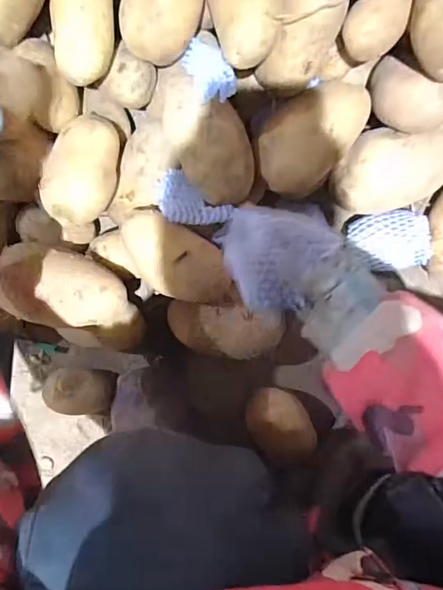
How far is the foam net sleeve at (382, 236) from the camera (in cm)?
52.3
